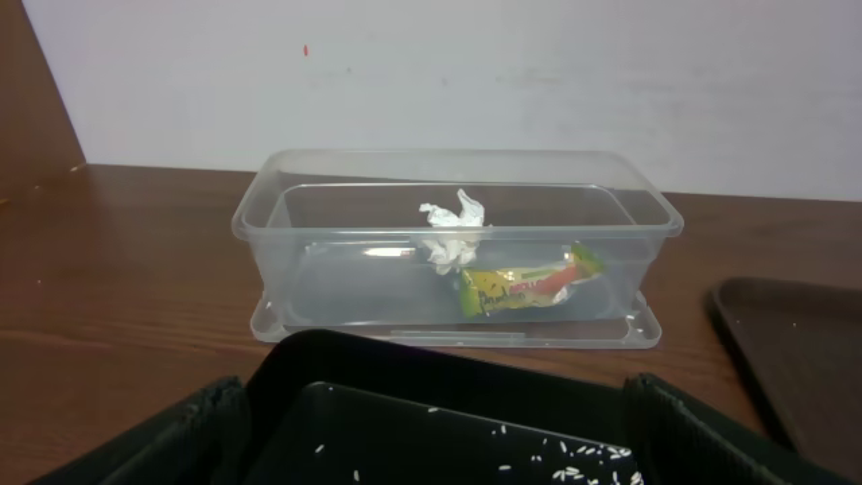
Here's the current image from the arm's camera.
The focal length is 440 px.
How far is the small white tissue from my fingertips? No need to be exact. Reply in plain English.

22 cm from the fingertips.

